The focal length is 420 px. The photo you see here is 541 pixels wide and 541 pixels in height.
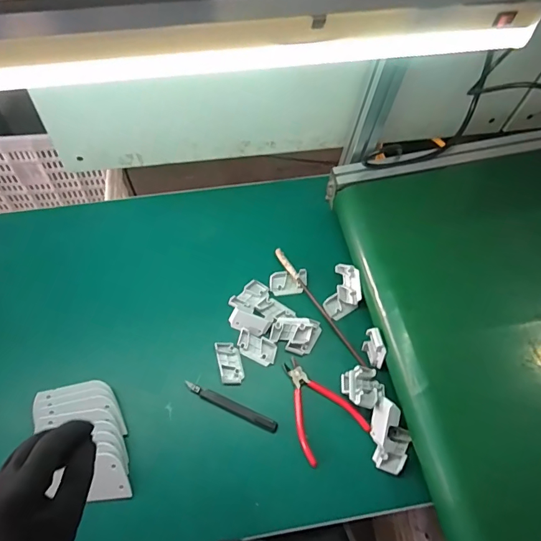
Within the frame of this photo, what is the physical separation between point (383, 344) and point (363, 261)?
0.141m

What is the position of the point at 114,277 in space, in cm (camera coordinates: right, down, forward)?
(-30.7, 1.3, 79.7)

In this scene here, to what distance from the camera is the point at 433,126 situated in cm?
85.3

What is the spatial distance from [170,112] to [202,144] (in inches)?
3.49

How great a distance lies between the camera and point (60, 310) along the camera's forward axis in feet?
2.439

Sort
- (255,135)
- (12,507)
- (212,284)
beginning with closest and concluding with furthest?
(12,507) → (255,135) → (212,284)

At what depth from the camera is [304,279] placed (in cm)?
73.6

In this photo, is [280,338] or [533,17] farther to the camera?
[280,338]

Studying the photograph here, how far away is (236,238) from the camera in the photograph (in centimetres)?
89.1

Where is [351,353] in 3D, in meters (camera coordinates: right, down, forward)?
(0.128, 0.133, 0.683)

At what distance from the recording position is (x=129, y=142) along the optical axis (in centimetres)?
73.3

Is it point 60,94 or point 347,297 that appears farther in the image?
point 347,297

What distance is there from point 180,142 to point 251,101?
0.149m

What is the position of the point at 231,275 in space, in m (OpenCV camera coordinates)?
(-0.085, 0.010, 0.907)

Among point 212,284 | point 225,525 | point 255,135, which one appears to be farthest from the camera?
point 212,284

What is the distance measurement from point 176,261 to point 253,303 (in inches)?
9.57

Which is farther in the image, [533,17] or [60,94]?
[60,94]

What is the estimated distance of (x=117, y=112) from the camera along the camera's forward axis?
0.674 m

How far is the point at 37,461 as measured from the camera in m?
0.322

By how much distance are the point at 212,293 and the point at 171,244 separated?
137 mm

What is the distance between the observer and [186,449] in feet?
1.987

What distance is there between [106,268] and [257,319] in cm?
33.0

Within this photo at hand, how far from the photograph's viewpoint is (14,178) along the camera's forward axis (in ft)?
3.843
